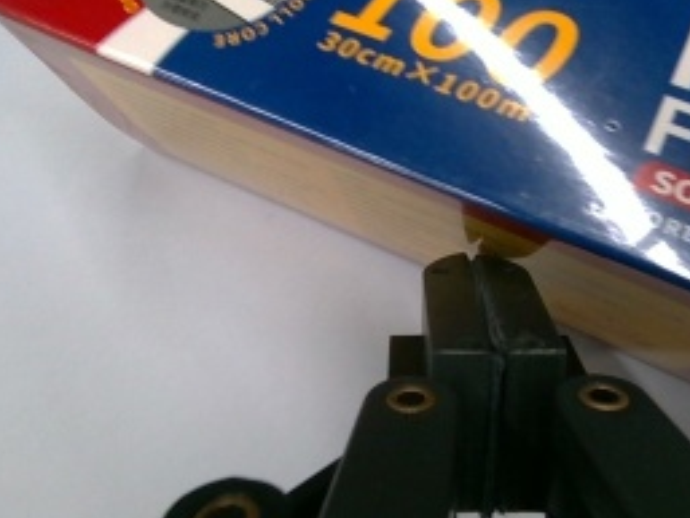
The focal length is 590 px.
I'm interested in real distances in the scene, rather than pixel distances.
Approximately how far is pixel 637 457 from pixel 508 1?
65mm

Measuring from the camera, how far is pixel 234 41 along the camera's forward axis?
0.291 ft

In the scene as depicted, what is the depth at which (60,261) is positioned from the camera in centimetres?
15.4

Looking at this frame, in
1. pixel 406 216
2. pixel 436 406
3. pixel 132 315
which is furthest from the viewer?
pixel 132 315

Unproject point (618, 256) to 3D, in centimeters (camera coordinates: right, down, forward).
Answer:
(3.5, 0.0, 7.0)

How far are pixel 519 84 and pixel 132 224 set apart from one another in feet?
0.348

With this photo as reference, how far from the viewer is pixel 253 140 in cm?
11.5

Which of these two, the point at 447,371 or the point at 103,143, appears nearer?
the point at 447,371

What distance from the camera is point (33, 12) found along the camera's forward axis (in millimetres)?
118

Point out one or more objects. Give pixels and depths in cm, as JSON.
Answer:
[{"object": "box", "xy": [605, 100], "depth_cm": 7.6}]

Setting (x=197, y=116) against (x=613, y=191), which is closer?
(x=613, y=191)

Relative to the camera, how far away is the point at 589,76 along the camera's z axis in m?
0.078

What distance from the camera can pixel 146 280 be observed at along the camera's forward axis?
5.78 inches

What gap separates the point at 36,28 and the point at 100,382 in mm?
76

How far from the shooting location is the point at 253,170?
0.432ft

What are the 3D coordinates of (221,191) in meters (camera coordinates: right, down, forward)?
(-0.030, -0.017, 0.149)

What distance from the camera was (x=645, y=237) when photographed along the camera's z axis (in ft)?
0.228

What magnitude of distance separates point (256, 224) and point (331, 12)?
0.219 ft
